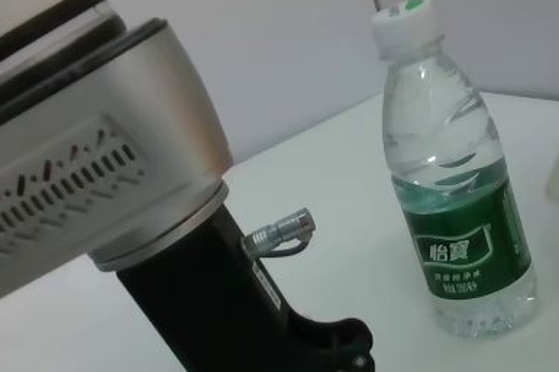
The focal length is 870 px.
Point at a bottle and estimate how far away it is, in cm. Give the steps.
Pixel: (458, 194)
Opposite edges: (401, 4), (495, 335)
Span in the image = √((495 - 401)² + (335 - 4)²) = 344 px
Real span ≈ 17.8 cm
Distance = focal length · real span / span in the image = 870 · 17.8 / 344 = 45.0 cm
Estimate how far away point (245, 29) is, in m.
0.890
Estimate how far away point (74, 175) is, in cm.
26.1
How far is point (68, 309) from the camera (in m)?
0.718
